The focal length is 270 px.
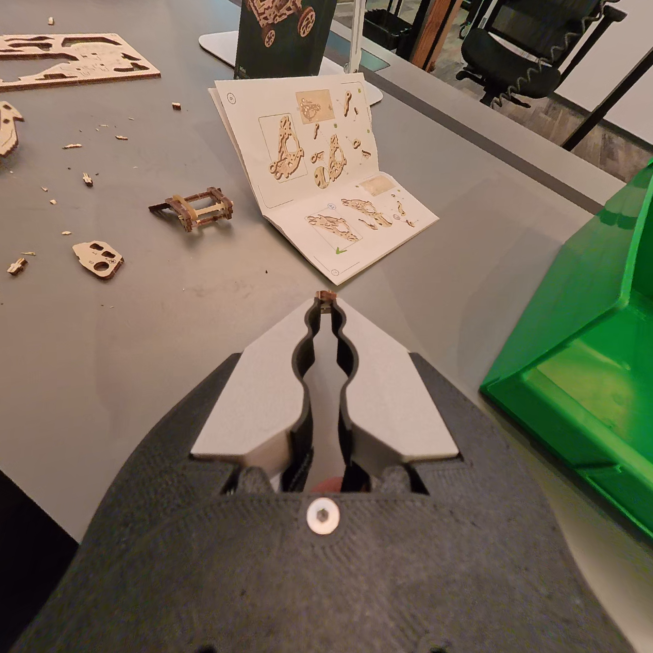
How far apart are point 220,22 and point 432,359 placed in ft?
1.894

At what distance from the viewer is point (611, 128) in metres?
3.084

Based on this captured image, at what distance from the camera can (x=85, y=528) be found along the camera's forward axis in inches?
4.59

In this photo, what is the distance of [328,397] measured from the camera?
170 millimetres

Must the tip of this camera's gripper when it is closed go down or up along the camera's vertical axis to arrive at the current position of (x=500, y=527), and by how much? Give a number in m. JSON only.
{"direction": "down", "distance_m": 0.053}

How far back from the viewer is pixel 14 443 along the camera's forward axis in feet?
0.409

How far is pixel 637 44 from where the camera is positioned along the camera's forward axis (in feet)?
8.553

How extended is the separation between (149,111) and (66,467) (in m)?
0.314

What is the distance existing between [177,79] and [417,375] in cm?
41.6

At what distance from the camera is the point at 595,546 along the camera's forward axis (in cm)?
16.2

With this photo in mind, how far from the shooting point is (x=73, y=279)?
169 mm

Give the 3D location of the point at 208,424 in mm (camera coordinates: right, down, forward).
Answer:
(-30, 25, 70)

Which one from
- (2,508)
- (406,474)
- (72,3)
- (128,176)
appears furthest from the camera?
(72,3)

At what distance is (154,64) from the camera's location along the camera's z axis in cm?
31.2

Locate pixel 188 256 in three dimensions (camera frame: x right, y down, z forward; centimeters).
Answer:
(-9.9, -5.0, 19.7)

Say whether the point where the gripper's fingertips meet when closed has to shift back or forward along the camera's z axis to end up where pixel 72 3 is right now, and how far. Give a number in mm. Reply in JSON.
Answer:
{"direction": "forward", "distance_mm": 184}

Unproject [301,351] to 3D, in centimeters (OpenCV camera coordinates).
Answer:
(-0.9, 0.9, 9.7)

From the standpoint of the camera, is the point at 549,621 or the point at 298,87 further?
the point at 298,87

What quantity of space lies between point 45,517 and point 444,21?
287.4 cm

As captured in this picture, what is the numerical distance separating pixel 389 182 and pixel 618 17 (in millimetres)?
1891

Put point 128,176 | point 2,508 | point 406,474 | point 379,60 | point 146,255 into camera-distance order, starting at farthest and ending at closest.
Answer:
point 379,60, point 128,176, point 146,255, point 2,508, point 406,474

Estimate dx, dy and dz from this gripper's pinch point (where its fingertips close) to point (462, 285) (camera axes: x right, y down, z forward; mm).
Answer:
(123, -23, 97)

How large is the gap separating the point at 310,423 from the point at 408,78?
0.619 m

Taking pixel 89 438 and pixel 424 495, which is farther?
pixel 89 438

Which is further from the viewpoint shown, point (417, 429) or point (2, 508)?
point (2, 508)

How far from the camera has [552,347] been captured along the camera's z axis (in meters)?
0.134

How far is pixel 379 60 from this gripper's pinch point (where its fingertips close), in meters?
0.585
